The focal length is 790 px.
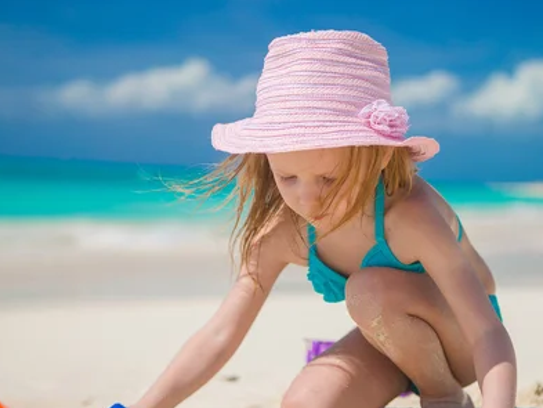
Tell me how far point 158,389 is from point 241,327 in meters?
0.35

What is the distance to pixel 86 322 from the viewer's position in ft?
17.6

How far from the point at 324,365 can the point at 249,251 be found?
0.50 metres

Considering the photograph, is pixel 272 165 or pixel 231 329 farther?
pixel 231 329

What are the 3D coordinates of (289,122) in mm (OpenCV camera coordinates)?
(53, -236, 2308)

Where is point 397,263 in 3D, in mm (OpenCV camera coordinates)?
(422, 200, 2645)

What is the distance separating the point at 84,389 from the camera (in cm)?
367

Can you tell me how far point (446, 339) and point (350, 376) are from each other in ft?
1.19

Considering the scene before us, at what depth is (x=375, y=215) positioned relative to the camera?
2.55m

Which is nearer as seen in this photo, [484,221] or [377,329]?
[377,329]

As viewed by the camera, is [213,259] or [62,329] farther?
[213,259]

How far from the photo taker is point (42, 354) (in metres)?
4.44

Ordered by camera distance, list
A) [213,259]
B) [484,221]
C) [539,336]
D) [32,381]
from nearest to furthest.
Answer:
[32,381] → [539,336] → [213,259] → [484,221]

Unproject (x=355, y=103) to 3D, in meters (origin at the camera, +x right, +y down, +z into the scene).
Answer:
(0.25, -0.30, 2.36)

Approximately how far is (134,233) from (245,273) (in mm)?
10303

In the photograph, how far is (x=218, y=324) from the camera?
9.12ft

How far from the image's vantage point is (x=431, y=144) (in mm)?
2441

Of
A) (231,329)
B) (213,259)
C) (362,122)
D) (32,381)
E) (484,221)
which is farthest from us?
(484,221)

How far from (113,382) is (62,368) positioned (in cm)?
42

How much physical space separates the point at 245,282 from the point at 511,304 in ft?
11.9

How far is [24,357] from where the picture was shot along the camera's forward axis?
4.38 metres

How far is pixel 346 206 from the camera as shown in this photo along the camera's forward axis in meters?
2.41

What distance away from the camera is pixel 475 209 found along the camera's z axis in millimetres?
23079
